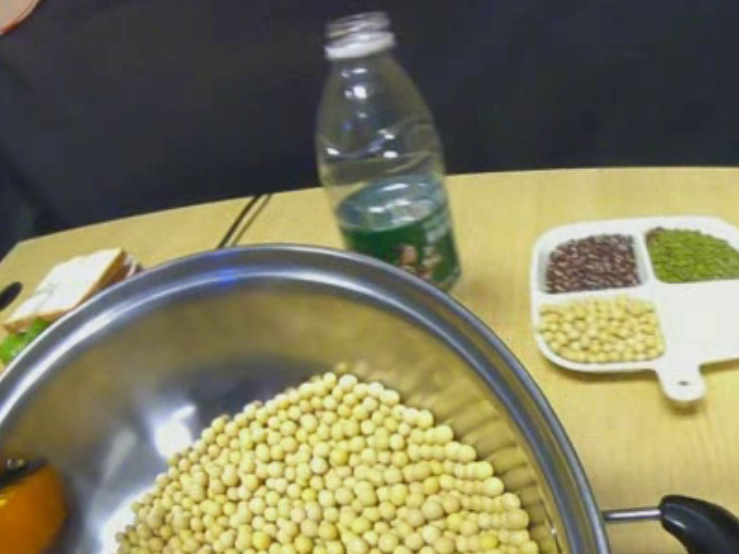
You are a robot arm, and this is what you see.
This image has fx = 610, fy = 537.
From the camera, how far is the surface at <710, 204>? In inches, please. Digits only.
16

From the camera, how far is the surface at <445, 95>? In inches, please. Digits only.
22

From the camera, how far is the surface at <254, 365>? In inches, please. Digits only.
10

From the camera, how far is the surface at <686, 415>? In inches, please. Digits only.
10

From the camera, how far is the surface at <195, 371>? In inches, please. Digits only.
10

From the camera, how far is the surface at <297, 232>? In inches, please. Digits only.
20

